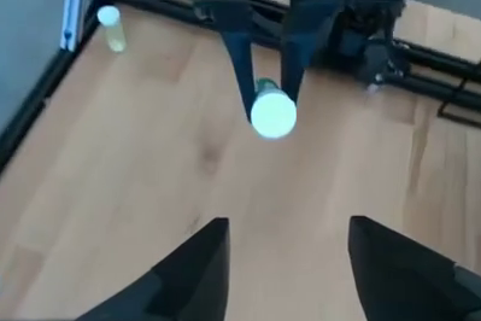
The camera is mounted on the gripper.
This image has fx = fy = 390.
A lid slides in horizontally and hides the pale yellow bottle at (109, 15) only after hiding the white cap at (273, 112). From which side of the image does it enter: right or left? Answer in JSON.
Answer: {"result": "right"}
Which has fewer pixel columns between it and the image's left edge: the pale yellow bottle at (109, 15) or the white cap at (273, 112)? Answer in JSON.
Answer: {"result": "the pale yellow bottle"}
